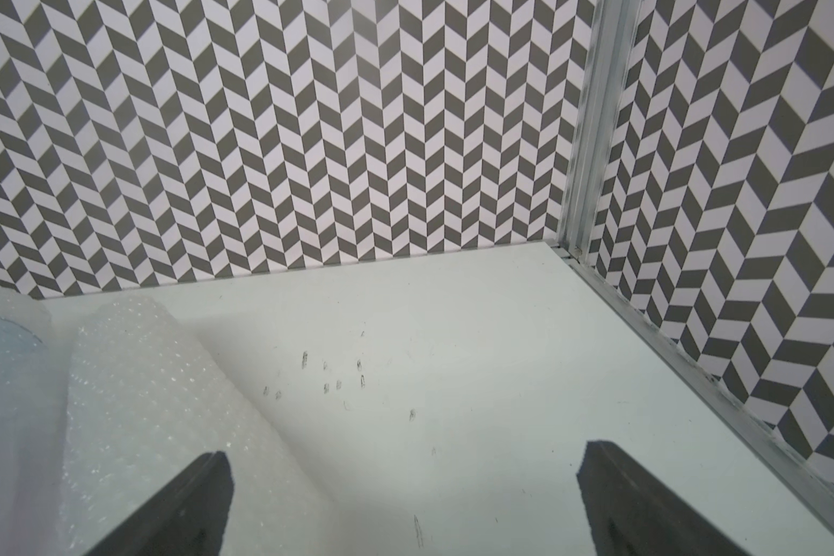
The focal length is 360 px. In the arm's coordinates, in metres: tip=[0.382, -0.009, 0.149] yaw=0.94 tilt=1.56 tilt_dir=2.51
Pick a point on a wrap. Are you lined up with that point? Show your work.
Wrap: pixel (154, 372)
Spot straight below the gripper: below the image
Offset right in the image ≈ -0.138 m
Offset up in the image ≈ 0.104 m
Image right, in the arm's axes = (cos(yaw), sin(yaw)) = (cos(0.94), sin(0.94)) = (0.590, 0.808)
Image up, in the arm's axes = (-sin(yaw), cos(yaw)) = (-0.808, 0.590)
Move = offset right × image right + offset up × image up = -0.138 × (0.590, 0.808) + 0.104 × (-0.808, 0.590) = (-0.165, -0.050) m
Target = tip + move = (0.382, -0.009) + (-0.165, -0.050) = (0.217, -0.059) m
Length of the move = √((-0.165)² + (-0.050)²) = 0.172 m
Lined up (within 0.02 m)? 0.172 ≥ 0.02, so no
